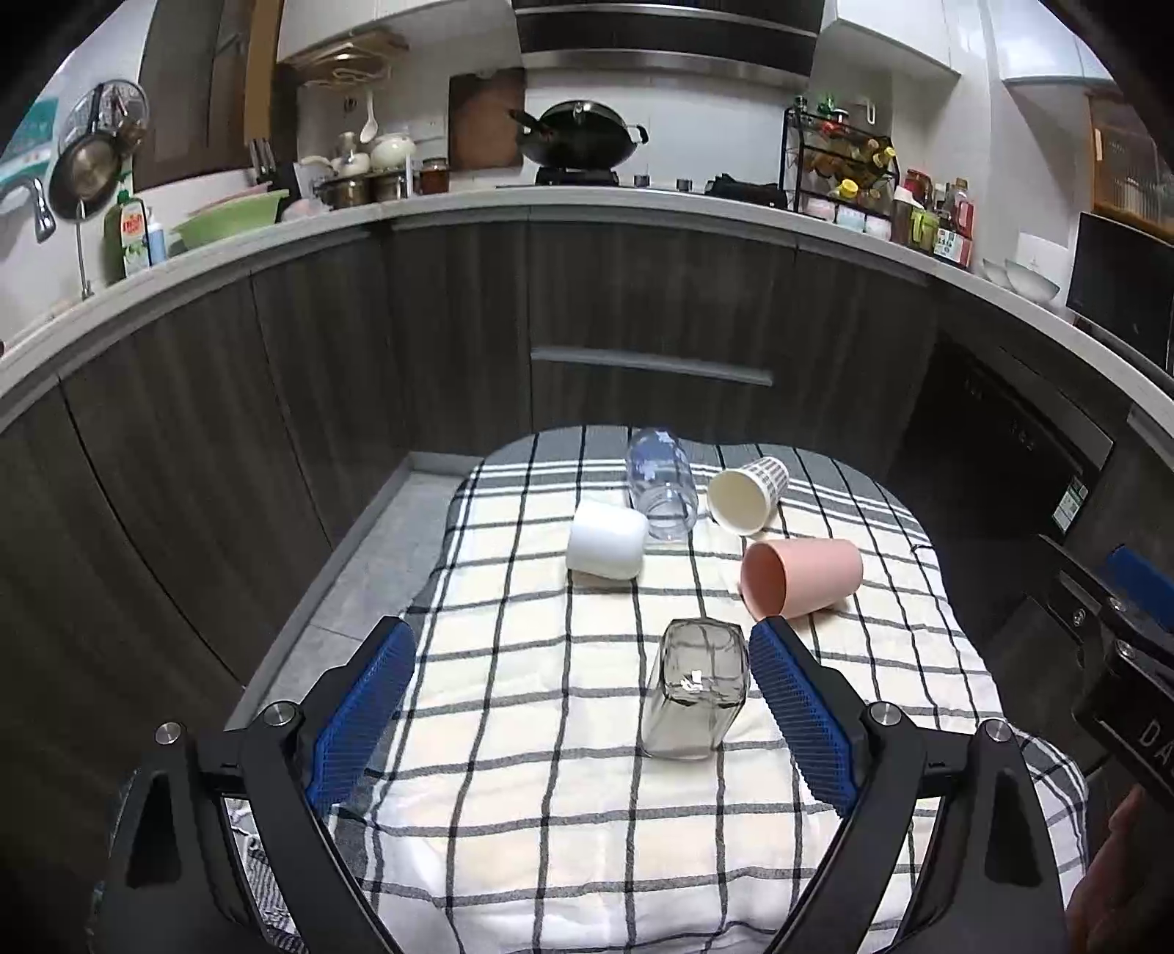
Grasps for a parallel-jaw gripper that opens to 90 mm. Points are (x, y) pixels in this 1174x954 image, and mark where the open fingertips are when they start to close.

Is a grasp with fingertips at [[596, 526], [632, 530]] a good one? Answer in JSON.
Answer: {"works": false, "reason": "too_narrow"}

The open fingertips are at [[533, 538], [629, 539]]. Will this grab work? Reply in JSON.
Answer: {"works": false, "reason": "finger_hits_object"}

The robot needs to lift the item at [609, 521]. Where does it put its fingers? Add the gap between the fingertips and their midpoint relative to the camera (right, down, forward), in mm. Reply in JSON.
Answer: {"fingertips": [[559, 548], [656, 548]], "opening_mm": 86, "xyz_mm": [23, 46, 394]}

